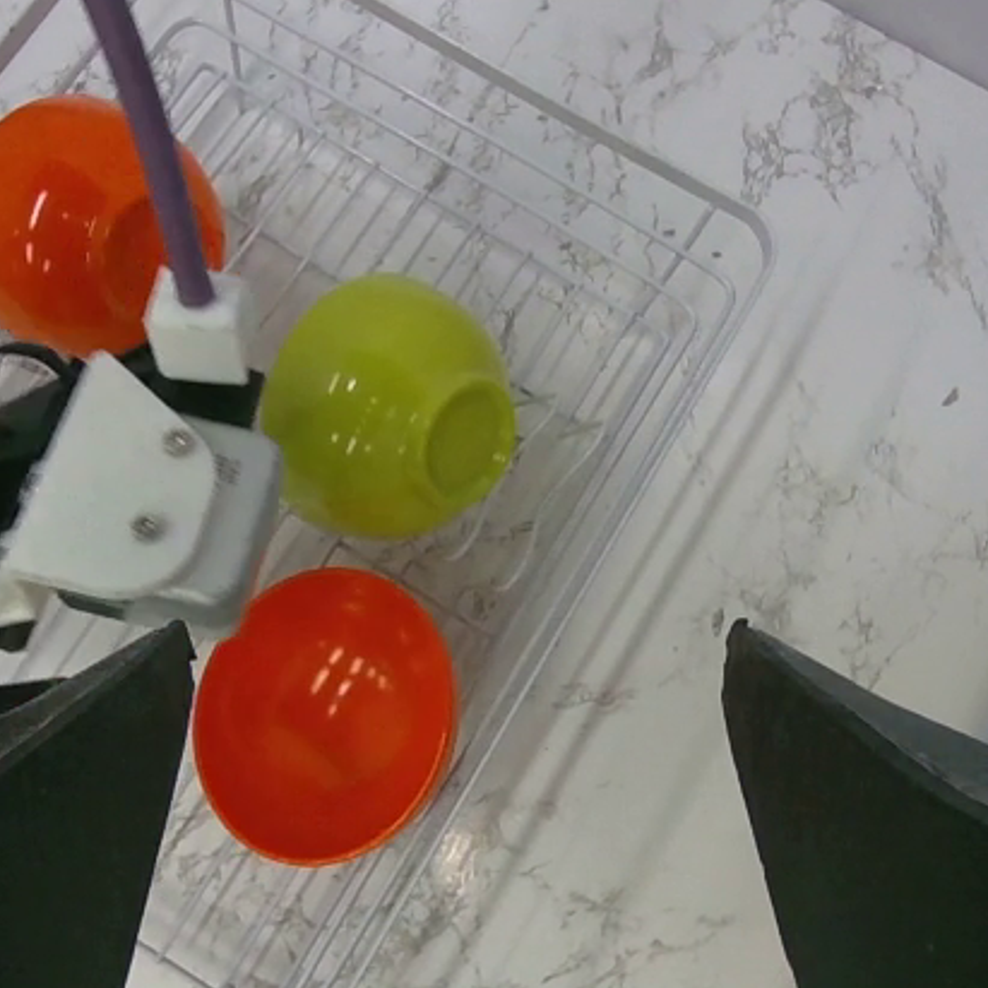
### Should the jaws be shifted right to match up with the lime-green bowl located at column 388, row 412? Return JSON.
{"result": false}

### Should the jaws be shifted right to match up with the orange bowl located at column 323, row 707? Return JSON.
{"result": false}

### Should the jaws be shifted right to match up with the dish rack located at column 361, row 147? Return JSON.
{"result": false}

### Distance the end effector must still advance to come level with the lime-green bowl located at column 388, row 412? Report lengths in centimeters. Return JSON.
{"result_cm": 17.5}

### How far forward until the jaws are level with the orange bowl located at column 323, row 707? Report lengths in centimeters. Return JSON.
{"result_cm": 11.4}

